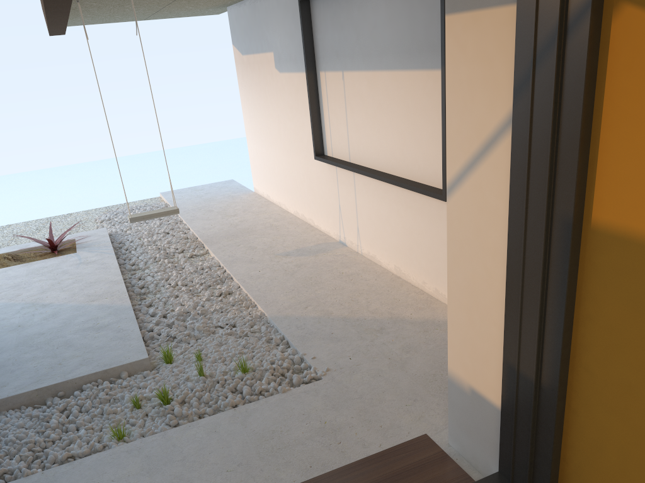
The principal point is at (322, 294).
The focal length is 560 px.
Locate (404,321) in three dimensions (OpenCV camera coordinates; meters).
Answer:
(0.53, 0.17, 3.57)

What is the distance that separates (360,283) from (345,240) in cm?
91

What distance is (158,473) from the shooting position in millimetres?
2465

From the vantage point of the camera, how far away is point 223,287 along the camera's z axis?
4473 millimetres

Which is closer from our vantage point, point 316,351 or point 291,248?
point 316,351

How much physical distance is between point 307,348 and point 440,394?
35.5 inches

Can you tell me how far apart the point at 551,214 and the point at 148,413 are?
228cm

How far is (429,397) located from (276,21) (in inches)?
159

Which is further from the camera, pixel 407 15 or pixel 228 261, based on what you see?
pixel 228 261

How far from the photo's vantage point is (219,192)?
24.6ft

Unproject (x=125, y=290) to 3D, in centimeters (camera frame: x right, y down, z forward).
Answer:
(-154, -2, 436)

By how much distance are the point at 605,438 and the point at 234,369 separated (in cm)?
210

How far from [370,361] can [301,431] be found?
0.69m

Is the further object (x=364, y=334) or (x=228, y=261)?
(x=228, y=261)

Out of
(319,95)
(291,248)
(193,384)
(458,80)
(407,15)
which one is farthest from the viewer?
(291,248)

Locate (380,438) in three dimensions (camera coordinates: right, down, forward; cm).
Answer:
(26, 66, 254)

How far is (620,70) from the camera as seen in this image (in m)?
1.27

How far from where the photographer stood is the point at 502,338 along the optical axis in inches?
75.4

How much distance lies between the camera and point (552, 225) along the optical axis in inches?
60.2

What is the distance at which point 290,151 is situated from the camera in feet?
18.8

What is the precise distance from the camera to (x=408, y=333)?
3.42 m

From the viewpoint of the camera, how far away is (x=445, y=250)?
3.58m

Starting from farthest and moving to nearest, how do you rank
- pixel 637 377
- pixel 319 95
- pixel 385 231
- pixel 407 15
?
pixel 319 95 > pixel 385 231 > pixel 407 15 > pixel 637 377
